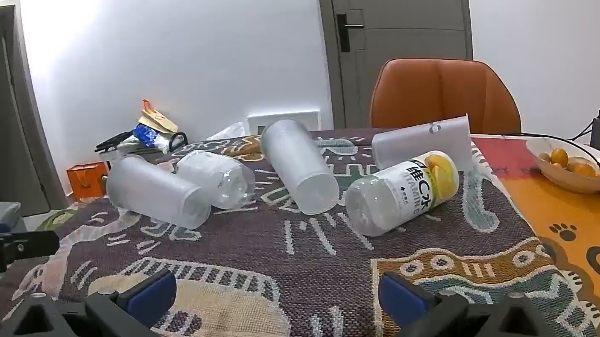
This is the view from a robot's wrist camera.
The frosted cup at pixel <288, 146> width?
~5.8 centimetres
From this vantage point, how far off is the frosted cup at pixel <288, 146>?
~41.4 centimetres
